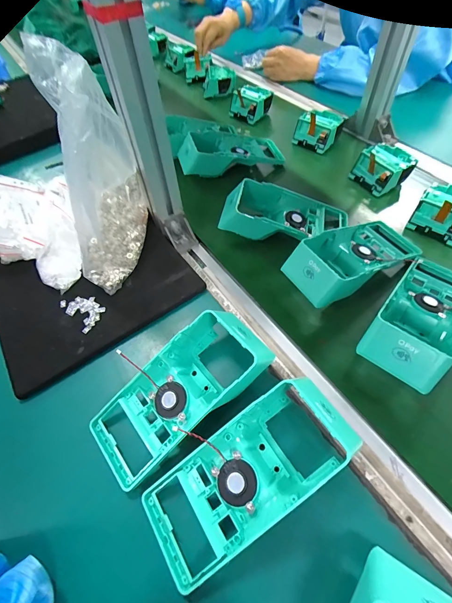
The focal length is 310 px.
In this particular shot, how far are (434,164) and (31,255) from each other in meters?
0.669

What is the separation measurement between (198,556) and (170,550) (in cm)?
2.4

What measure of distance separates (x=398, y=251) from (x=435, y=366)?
18.5cm

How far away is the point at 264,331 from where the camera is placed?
0.375 metres

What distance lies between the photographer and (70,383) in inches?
13.97

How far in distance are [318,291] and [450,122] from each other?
2.154ft

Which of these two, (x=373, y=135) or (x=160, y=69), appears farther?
(x=160, y=69)

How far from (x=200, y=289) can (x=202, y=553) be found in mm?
272

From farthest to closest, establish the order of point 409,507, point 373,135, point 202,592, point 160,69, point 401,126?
point 160,69 → point 401,126 → point 373,135 → point 409,507 → point 202,592

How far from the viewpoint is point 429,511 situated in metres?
0.266

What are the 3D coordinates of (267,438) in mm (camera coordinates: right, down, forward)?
(40, 132, 297)

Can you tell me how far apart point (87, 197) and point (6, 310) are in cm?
19.4

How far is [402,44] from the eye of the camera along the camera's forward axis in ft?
1.590

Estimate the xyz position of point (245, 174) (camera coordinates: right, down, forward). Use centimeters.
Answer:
(3.8, -24.4, 59.0)

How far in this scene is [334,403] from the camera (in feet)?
1.050

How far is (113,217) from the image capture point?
45.0 centimetres

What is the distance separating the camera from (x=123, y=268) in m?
0.410

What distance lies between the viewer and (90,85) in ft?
0.928

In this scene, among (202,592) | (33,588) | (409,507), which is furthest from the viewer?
(409,507)

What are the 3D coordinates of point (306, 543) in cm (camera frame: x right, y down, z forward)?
(6.7, 20.0, 25.3)

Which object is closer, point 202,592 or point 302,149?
point 202,592

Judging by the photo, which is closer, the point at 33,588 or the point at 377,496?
the point at 33,588

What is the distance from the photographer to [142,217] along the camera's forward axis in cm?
45.3
